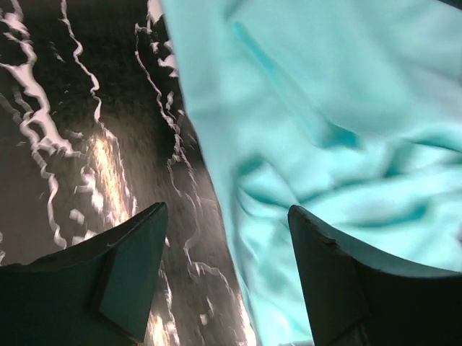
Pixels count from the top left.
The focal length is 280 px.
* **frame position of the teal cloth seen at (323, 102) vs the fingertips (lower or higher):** Higher.
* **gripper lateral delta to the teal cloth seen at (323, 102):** 7.3 centimetres to the right.
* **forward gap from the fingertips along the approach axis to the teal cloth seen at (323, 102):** 10.5 centimetres.
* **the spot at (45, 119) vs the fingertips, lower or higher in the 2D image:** Higher.
